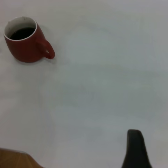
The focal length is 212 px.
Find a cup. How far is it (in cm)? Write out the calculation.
Pixel: (23, 45)
Opposite edges: (10, 52), (42, 32)
Apparent span = sqrt((42 - 10)^2 + (52 - 32)^2) = 38 px
Actual span: about 9.7 cm
Depth = focal length * actual span / apparent span = 212 * 9.7 / 38 = 54.1 cm
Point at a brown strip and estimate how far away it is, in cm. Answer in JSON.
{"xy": [9, 159], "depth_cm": 46.2}
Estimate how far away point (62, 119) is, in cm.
50.2
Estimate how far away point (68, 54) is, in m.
0.594
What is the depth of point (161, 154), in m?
0.464
